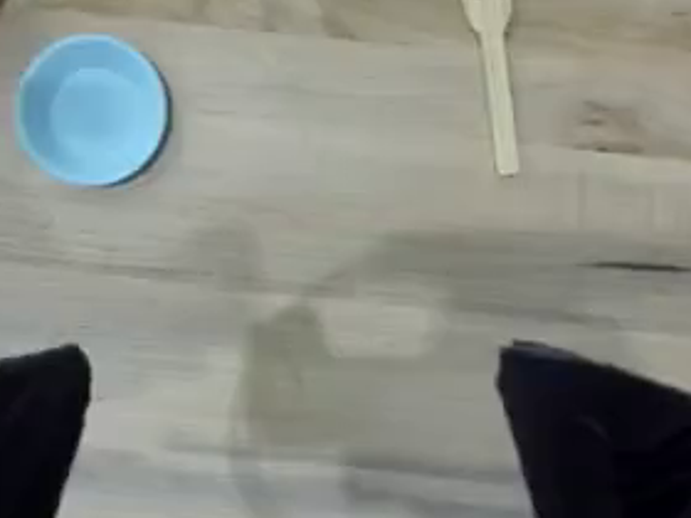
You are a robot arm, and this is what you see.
the blue plate at pixel 92,87 camera distance (cm): 47.6
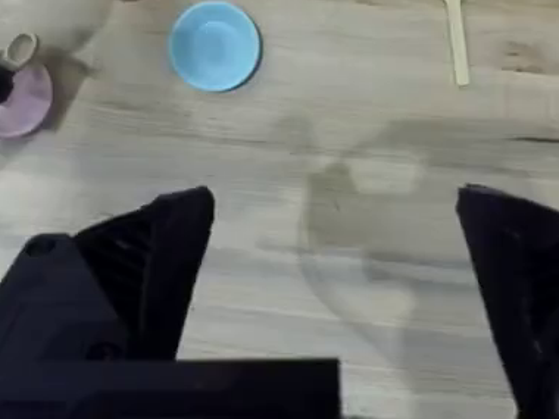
the pink plate at pixel 19,116 camera distance (cm): 47.7
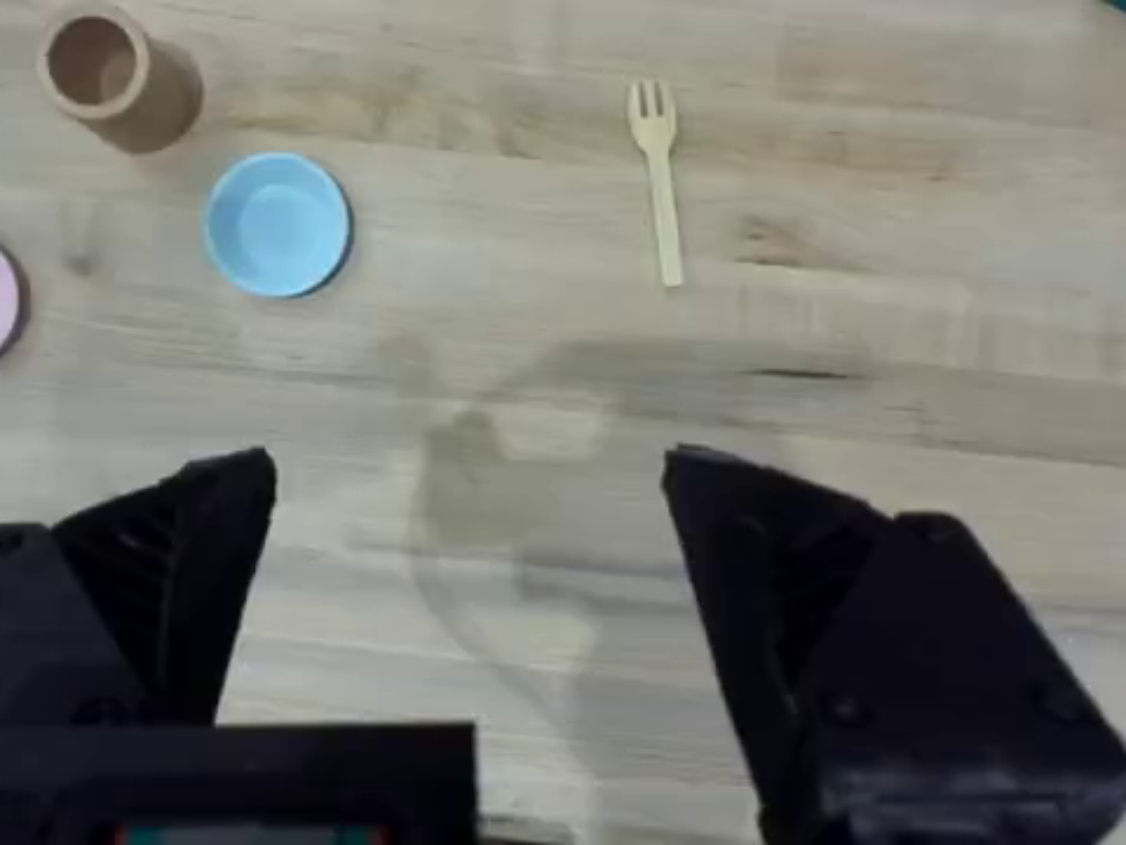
the wooden fork at pixel 653,106 camera distance (cm): 47.6
